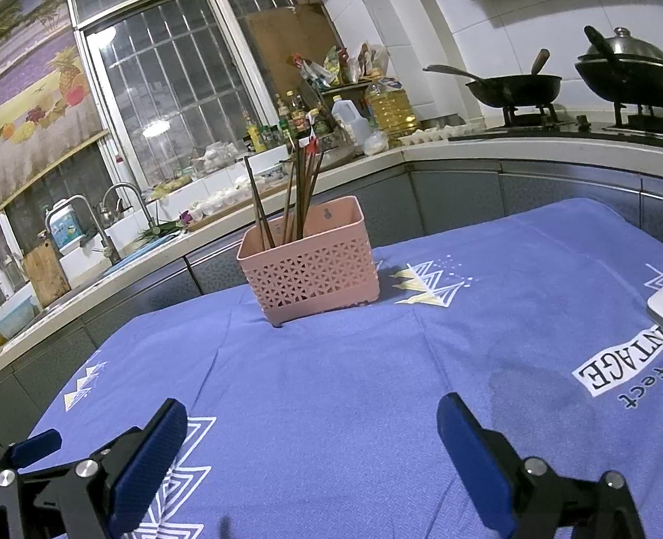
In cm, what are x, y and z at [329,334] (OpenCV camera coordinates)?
(-0.3, 7.5, 37.3)

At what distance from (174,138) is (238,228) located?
0.906 metres

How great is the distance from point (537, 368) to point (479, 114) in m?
1.310

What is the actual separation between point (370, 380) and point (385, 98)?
1163 millimetres

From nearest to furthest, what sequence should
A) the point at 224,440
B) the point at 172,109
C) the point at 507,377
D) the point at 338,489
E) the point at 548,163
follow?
the point at 338,489 → the point at 507,377 → the point at 224,440 → the point at 548,163 → the point at 172,109

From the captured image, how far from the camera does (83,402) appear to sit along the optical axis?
1.284ft

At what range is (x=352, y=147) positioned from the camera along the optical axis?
1155 millimetres

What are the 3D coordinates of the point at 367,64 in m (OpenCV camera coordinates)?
(0.174, -0.927, 1.253)

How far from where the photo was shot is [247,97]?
4.890 feet

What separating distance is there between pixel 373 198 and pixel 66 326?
1032mm

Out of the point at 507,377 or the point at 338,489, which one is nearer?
the point at 338,489

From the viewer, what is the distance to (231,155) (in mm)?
1335

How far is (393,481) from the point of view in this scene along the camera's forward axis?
188 millimetres

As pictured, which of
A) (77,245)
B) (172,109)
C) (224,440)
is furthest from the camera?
(172,109)

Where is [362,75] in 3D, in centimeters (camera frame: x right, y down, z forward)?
(14.8, -87.1, 126.6)

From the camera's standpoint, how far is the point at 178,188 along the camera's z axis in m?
1.271

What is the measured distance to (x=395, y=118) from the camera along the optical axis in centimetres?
117.9

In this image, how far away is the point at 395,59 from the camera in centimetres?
119.5

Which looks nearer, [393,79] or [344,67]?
[393,79]

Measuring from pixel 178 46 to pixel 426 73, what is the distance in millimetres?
1242

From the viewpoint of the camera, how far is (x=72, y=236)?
1.087 meters

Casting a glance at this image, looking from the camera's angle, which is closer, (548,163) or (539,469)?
(539,469)

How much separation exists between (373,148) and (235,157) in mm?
611
